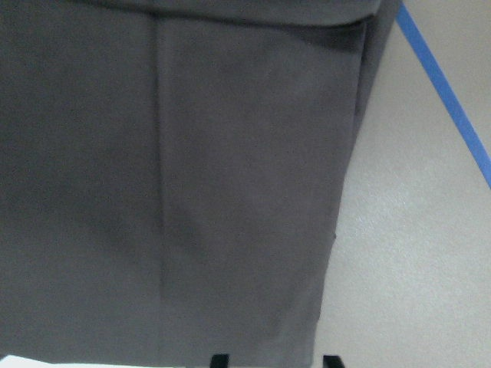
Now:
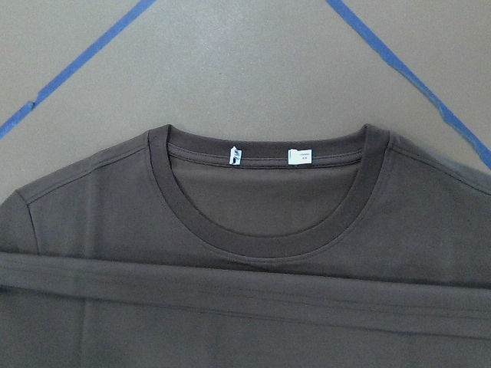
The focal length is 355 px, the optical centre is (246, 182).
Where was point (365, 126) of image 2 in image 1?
out of view
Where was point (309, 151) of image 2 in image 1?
out of view
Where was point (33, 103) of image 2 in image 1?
out of view
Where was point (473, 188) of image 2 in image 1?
out of view
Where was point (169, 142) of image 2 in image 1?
out of view
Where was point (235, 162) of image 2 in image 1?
out of view
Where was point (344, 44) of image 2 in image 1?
out of view
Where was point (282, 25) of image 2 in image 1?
out of view
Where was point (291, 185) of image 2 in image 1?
out of view
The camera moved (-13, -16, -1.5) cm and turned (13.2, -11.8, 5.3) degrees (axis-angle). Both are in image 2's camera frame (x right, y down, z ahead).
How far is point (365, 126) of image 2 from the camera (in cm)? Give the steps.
Match in image 1: out of view, so can't triangulate
Estimated depth ≈ 29.1 cm
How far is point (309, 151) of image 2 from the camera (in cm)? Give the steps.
Match in image 1: out of view, so can't triangulate
Estimated depth ≈ 29.5 cm
